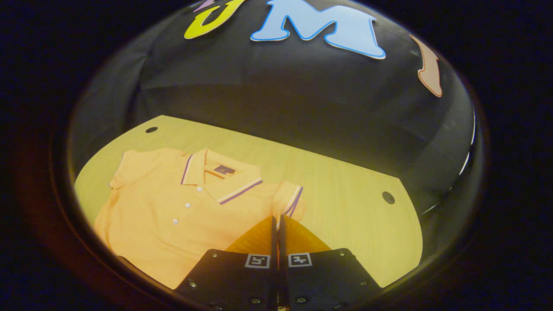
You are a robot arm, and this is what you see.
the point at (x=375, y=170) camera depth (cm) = 40
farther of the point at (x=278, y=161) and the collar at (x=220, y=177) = point at (x=278, y=161)
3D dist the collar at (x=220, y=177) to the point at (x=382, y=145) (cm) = 45
